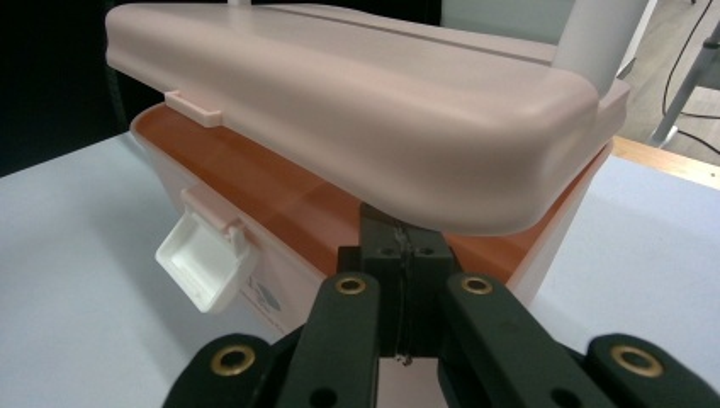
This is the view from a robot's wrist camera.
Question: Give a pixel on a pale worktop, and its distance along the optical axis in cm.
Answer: column 77, row 281, 28.5 cm

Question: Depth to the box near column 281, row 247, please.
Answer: Approximately 11.3 cm.

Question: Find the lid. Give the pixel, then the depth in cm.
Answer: column 357, row 109, 8.0 cm

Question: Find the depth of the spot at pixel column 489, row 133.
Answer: 6.7 cm or so.

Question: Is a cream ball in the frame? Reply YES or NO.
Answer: NO

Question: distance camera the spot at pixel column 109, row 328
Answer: Its depth is about 25.2 cm.

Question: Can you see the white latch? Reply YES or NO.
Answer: YES

